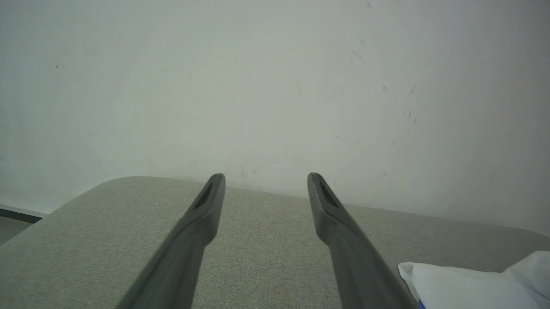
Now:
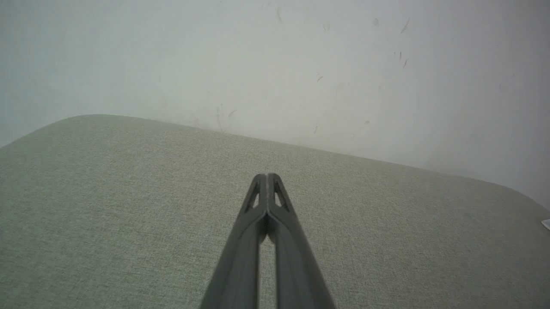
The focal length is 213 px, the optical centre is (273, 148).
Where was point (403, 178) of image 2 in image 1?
[430, 237]
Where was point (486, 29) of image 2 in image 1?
[487, 88]
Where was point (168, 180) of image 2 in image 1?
[211, 247]
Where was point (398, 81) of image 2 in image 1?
[410, 137]
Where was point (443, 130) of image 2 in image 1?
[460, 179]
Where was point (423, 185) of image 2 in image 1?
[450, 243]
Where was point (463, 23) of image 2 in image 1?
[465, 84]
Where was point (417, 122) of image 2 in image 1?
[433, 173]
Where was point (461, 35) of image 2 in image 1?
[464, 95]
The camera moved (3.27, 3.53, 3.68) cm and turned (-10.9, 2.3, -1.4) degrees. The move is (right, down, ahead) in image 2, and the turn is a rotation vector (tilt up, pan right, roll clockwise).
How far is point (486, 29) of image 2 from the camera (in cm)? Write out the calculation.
Match in image 1: (487, 88)
Lens distortion: too large to triangulate
Depth by eye: about 41.5 cm
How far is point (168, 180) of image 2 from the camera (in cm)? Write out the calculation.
Match in image 1: (211, 247)
Lens distortion: small
Without the rotation = (211, 247) rotated by (10.9, -2.3, 1.4) degrees = (204, 201)
Parallax in x = 204 - 168 = 36 px
Pixels from centre = 204 - 273 = -69 px
Depth = (focal length * move right - pixels from centre * move ahead) / parallax = (213 * 3.27 - (-69) * 3.68) / 36 = (696.51 - (-253.92)) / 36 = 950.43 / 36 = 26.4 cm
